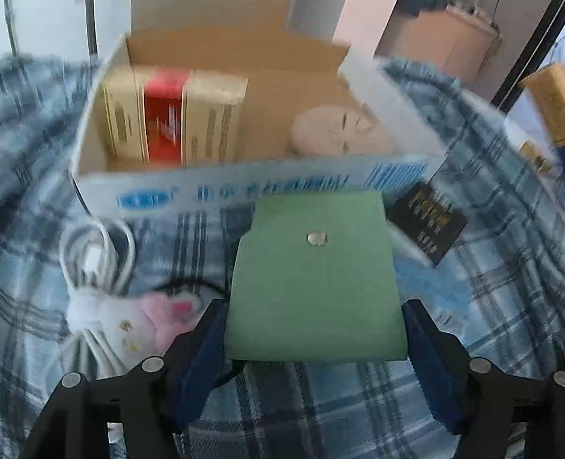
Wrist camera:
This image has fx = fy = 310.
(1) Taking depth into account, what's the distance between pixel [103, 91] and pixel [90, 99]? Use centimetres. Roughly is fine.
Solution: 2
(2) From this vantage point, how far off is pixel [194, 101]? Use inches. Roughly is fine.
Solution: 6
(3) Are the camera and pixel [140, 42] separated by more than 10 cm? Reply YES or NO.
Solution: YES
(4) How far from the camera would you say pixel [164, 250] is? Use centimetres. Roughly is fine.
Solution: 15
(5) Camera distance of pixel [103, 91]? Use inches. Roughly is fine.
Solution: 6
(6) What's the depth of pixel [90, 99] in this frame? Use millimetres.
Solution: 154
